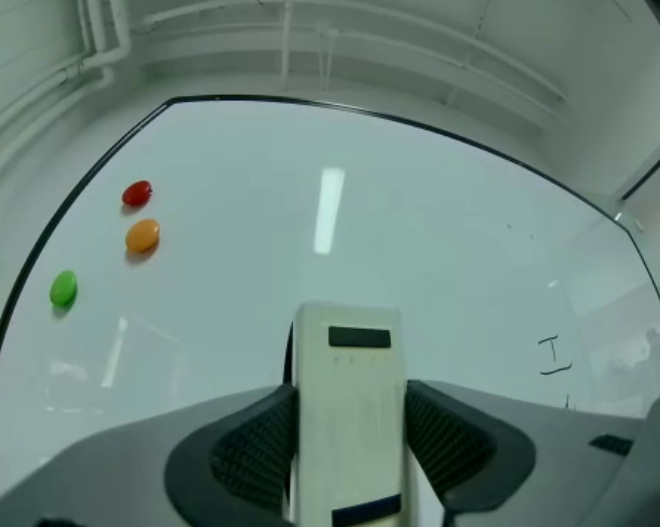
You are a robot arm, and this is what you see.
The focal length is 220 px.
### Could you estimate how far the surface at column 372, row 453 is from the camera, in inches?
Its depth is about 3.0 inches.

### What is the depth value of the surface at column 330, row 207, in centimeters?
It's 20.5 centimeters away.

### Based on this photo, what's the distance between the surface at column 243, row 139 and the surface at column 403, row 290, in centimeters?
That's roughly 25.6 centimeters.

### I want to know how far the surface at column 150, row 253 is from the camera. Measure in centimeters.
It's about 16.1 centimeters away.

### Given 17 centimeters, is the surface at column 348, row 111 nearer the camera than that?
No.

